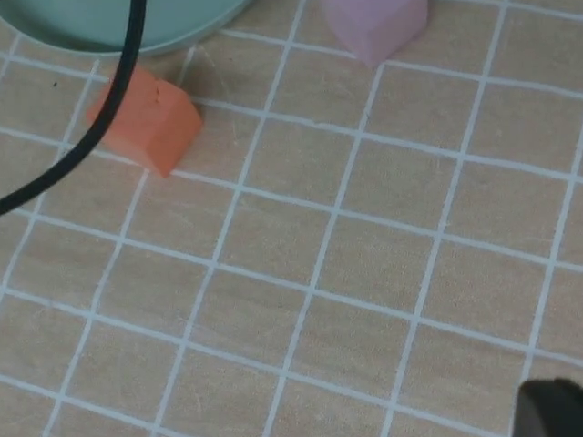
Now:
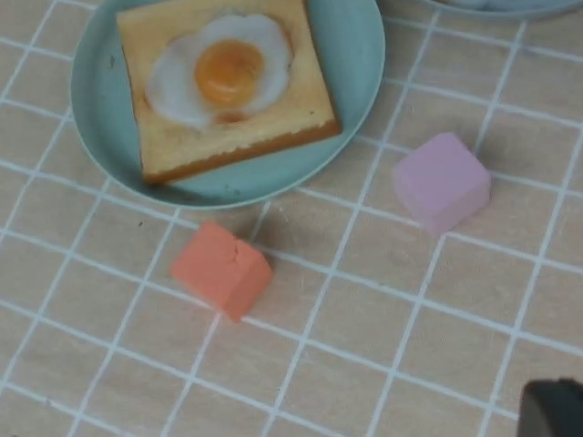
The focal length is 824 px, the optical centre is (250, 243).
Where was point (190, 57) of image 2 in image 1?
out of view
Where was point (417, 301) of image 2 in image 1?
[357, 135]
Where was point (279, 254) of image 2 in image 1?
[207, 101]
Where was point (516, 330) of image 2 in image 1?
[463, 154]
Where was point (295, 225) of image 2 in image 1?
[223, 69]
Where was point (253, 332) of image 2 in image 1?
[185, 185]
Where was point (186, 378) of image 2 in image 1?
[115, 240]
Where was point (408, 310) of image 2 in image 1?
[348, 146]
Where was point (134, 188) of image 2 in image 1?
[45, 41]
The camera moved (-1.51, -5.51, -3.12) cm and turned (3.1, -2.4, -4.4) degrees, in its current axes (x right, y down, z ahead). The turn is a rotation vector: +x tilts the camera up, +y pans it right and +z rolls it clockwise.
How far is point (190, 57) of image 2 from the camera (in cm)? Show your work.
Match in image 1: out of view, so can't triangulate
Depth: about 47.4 cm
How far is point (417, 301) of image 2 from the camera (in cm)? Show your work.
Match in image 1: (357, 135)
Lens distortion: small
Corrected for the turn = (357, 135) rotated by (-3.1, 2.4, 4.4) degrees = (398, 189)
Shift in y = 189 - 301 = -112 px
Pixels from centre = 189 - 243 = -54 px
Depth = (focal length * move down - pixels from centre * move ahead) / shift = (824 * (-5.51) - (-54) * (-3.12)) / (-112) = (-4540.24 - 168.48) / (-112) = -4708.72 / (-112) = 42.0 cm
